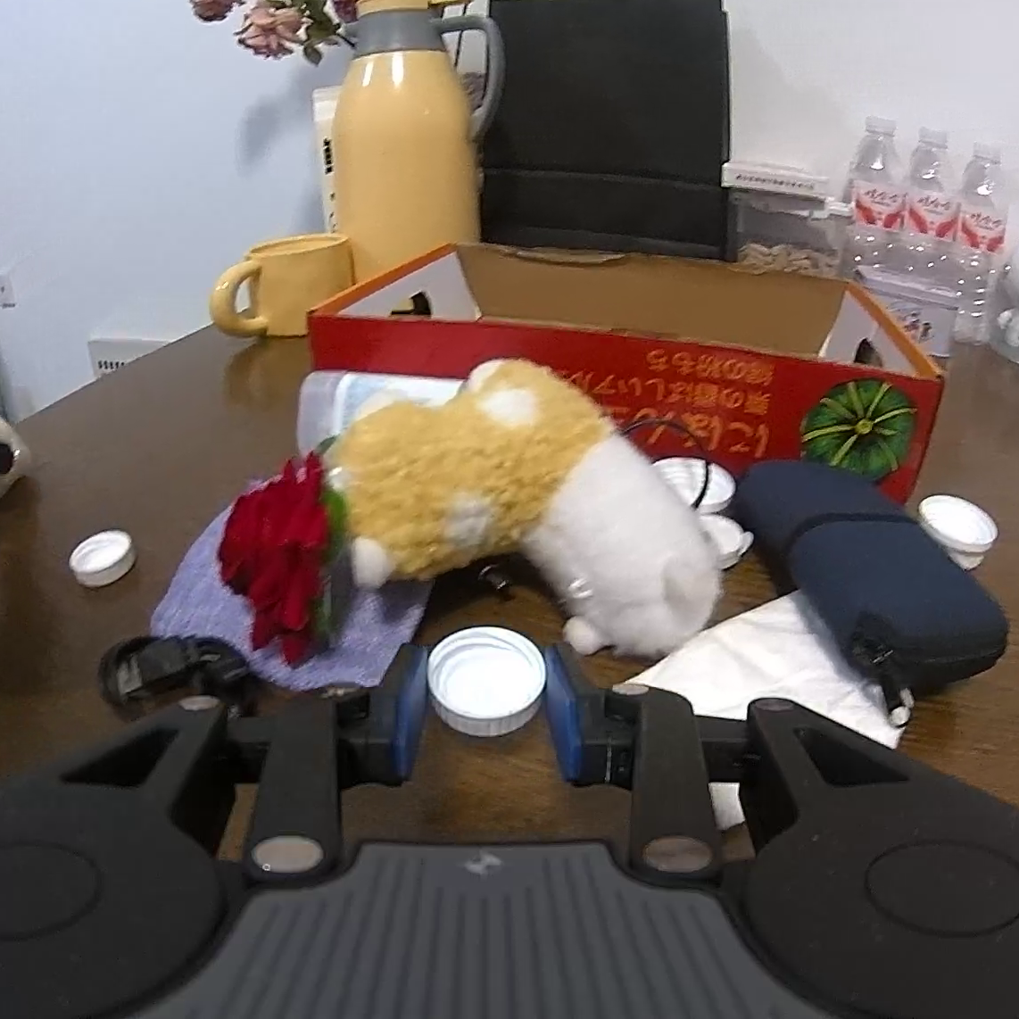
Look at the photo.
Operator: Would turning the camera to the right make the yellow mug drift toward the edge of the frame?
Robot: yes
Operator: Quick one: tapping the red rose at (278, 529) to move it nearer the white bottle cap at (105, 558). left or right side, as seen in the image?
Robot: right
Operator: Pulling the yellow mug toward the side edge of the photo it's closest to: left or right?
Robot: left
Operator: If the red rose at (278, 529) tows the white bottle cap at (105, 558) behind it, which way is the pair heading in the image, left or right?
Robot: right
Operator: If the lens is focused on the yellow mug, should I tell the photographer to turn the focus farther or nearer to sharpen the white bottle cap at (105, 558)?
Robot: nearer
